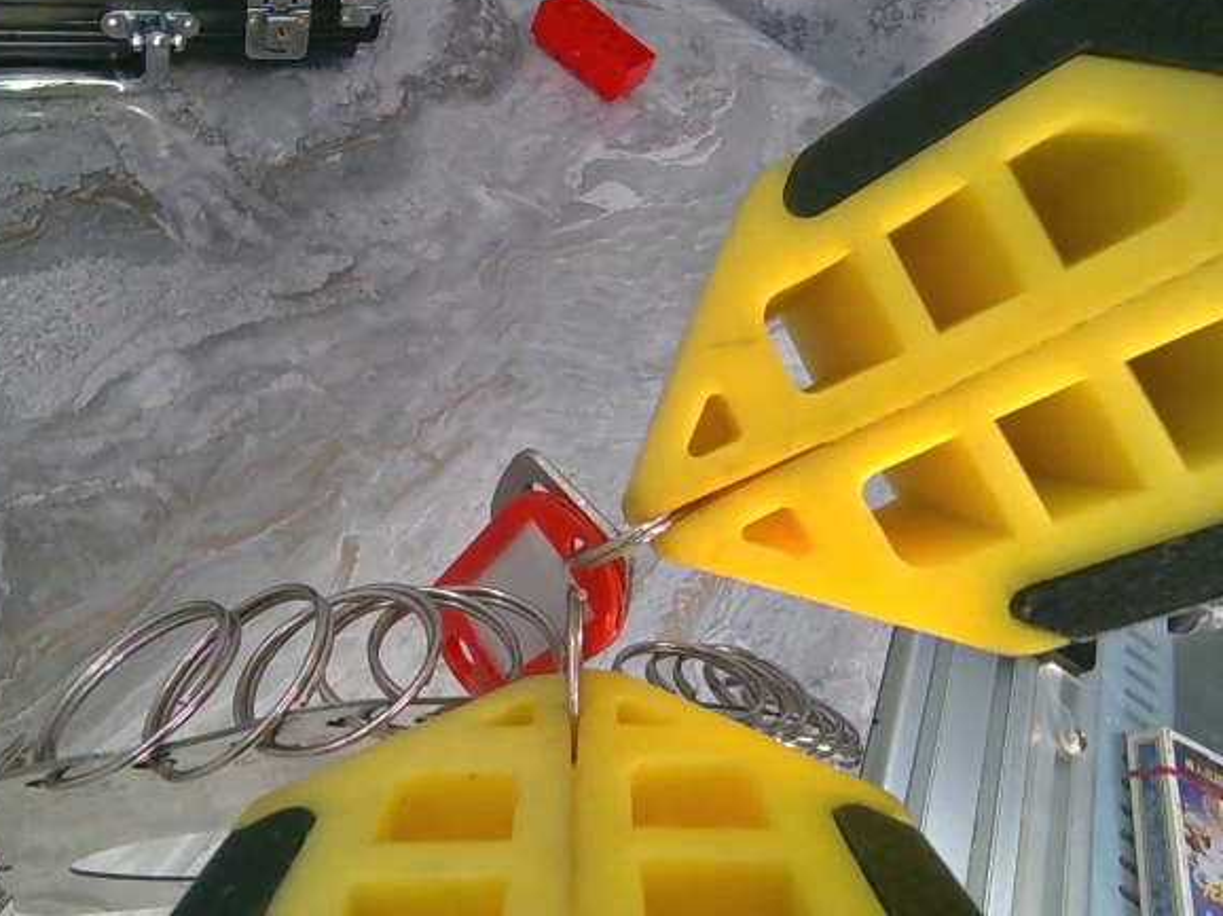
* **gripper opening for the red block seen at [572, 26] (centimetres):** 3.6
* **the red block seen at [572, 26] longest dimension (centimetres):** 6.9
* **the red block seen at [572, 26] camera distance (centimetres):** 45.1
